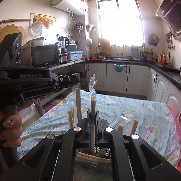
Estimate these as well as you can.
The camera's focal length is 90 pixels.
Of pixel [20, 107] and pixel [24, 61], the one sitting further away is pixel [24, 61].
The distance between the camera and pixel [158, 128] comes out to 11 inches.
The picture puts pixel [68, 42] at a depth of 45 inches.
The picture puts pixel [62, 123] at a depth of 16 inches.
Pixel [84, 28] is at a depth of 63 inches.
